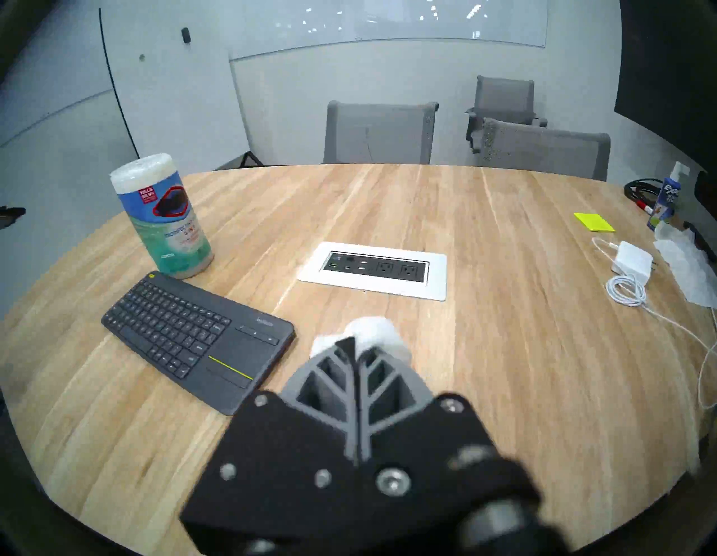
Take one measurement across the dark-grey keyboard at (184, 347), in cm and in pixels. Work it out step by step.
Actual size ≈ 13.8 cm
Edges: (165, 375), (219, 296)
Apparent size = √((219 − 165)² + (375 − 296)²) = 96 px
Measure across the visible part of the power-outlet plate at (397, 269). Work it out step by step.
Actual size ≈ 17.8 cm
Edges: (327, 260), (425, 272)
Apparent size = √((425 − 327)² + (272 − 260)²) = 99 px
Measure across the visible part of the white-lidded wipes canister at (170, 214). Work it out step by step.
Actual size ≈ 10.2 cm
Edges: (136, 230), (191, 205)
Apparent size = √((191 − 136)² + (230 − 205)²) = 60 px
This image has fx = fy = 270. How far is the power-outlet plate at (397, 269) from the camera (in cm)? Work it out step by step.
Distance from the camera = focal length × actual size / apparent size = 270 × 17.8 / 99 = 48.5 cm
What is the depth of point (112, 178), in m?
0.36
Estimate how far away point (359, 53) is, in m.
2.08
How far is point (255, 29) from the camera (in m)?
2.12
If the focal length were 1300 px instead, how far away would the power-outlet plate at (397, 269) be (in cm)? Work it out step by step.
Distance from the camera = focal length × actual size / apparent size = 1300 × 17.8 / 99 = 233.7 cm
